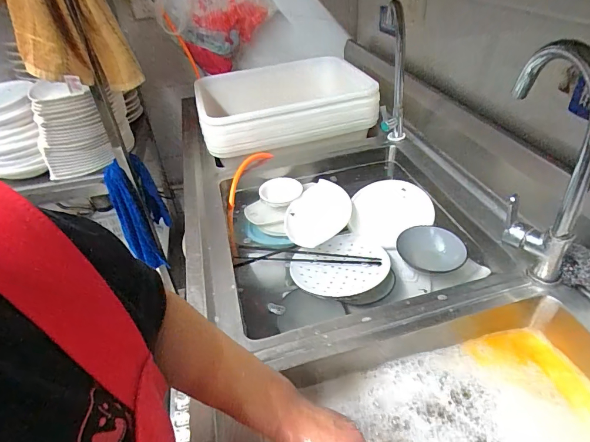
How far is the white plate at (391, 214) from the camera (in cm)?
86.4
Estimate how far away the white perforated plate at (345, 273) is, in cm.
75.7
